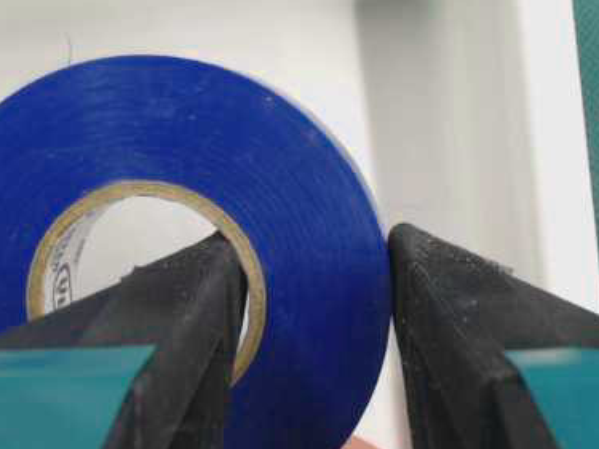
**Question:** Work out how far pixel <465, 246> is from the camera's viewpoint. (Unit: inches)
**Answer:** 8.1 inches

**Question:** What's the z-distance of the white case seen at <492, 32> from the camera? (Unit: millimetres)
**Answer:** 182 millimetres

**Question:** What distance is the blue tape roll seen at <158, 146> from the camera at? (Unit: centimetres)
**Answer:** 14.0 centimetres

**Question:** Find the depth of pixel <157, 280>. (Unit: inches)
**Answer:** 5.1 inches

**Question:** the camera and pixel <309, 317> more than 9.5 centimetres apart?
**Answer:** yes

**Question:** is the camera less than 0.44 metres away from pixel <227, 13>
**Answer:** yes

